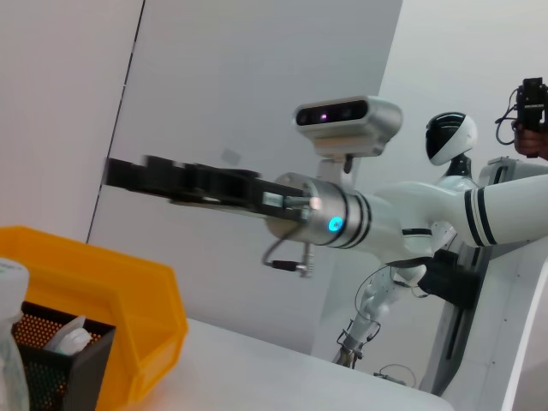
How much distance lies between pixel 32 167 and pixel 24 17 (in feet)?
0.60

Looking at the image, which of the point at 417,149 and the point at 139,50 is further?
the point at 417,149

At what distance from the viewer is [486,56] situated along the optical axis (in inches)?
89.48

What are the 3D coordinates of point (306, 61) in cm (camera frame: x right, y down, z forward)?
(6.0, -23.1, 82.4)

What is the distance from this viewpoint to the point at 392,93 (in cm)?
232.1

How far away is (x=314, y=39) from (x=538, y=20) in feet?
6.09

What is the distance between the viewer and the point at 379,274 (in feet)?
6.33

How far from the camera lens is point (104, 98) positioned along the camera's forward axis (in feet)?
2.60

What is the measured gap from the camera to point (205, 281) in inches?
33.47

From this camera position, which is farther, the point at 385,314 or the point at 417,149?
the point at 417,149

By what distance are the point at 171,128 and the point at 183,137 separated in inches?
0.97

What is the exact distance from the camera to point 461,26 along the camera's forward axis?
2.27m

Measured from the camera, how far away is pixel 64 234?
2.598 feet

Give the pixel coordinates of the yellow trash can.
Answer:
[111,286]

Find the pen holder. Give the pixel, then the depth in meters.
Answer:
[46, 367], 0.304 meters

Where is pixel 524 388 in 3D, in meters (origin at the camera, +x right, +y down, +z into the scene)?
(1.254, 0.885, 2.577)

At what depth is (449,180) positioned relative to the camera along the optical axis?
1.93 m

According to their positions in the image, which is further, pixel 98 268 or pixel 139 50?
pixel 139 50

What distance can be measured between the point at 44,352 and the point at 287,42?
64.5cm
